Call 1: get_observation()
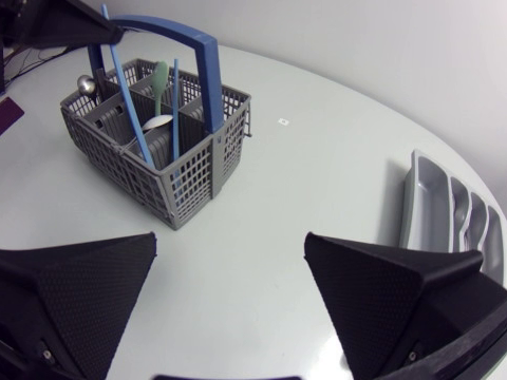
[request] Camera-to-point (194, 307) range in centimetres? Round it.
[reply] 23 cm
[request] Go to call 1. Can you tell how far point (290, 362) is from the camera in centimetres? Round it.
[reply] 21 cm
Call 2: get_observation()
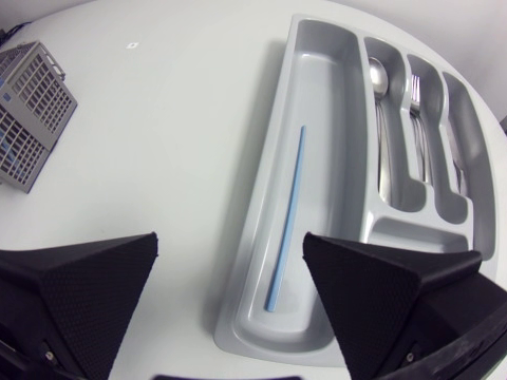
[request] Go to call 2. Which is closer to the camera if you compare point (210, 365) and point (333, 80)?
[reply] point (210, 365)
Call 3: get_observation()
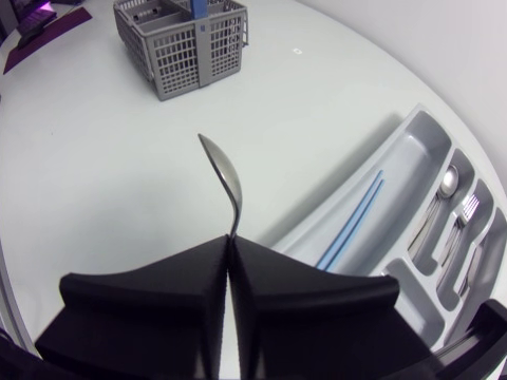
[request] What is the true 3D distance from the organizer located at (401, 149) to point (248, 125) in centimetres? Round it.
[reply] 24 cm
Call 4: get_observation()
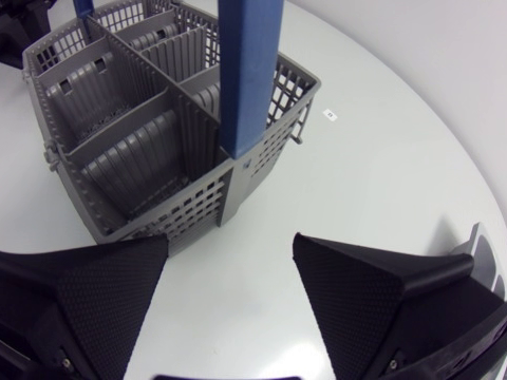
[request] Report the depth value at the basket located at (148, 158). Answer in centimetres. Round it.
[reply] 16 cm
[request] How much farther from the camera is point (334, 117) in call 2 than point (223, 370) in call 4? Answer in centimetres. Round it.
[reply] 9 cm
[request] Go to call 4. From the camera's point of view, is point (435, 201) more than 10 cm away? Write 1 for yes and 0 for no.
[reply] 1
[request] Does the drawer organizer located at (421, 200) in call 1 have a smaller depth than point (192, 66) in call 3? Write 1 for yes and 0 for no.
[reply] 0
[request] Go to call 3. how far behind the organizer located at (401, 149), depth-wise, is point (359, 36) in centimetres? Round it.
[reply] 17 cm
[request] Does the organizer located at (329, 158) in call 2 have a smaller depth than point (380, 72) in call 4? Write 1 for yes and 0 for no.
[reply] 1
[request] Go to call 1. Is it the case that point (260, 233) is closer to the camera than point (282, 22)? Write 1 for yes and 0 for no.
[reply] 1
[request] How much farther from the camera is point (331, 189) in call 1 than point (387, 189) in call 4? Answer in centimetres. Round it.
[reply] 9 cm
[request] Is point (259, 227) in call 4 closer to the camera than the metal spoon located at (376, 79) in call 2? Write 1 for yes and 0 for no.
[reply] 1
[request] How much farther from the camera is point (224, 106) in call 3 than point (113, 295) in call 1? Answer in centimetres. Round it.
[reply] 26 cm
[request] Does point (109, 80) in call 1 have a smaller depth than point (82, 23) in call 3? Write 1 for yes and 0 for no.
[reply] 1
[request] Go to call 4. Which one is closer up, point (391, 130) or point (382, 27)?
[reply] point (391, 130)
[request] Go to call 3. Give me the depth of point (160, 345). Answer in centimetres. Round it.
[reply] 4 cm
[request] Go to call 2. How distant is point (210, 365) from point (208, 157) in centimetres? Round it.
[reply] 19 cm
